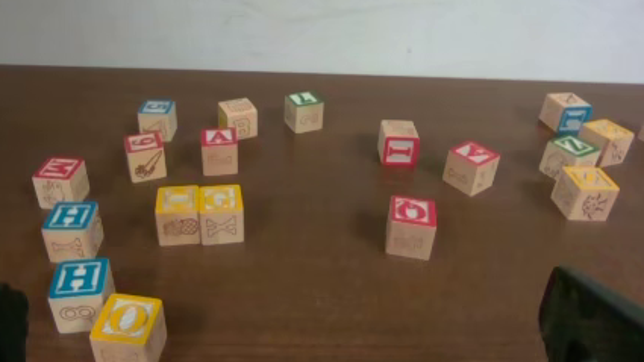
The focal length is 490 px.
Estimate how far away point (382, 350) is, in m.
0.281
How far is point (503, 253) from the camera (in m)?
0.356
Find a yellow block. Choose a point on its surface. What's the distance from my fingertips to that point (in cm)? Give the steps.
Where the fingertips would meet: at (263, 307), depth ≈ 9.5 cm
Yellow block: at (128, 314), depth ≈ 26.3 cm
Ahead = object depth - fingertip depth = 26.3 - 9.5 = 16.8 cm
Right of the fingertips ≈ -7.4 cm
Down from the fingertips ≈ 6.4 cm
Total distance = √(ahead² + right² + down²) = √(16.8² + (-7.4)² + 6.4²) = 19.4 cm
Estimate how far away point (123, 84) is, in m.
0.615
